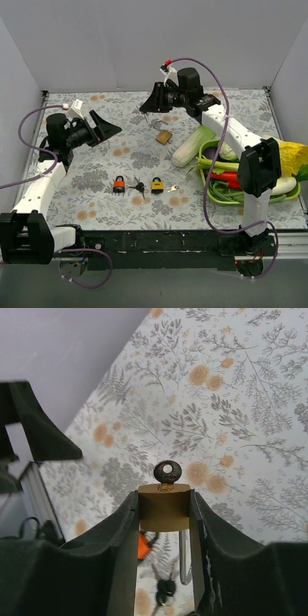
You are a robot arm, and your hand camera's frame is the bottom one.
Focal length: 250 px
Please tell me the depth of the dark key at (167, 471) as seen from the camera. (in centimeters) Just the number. 13.9
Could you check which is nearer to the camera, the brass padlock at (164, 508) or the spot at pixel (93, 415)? brass padlock at (164, 508)
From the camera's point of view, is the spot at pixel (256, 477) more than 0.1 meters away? Yes.
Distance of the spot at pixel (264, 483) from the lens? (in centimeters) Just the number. 34.3
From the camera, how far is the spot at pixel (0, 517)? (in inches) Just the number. 31.9
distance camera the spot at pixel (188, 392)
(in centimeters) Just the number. 46.1
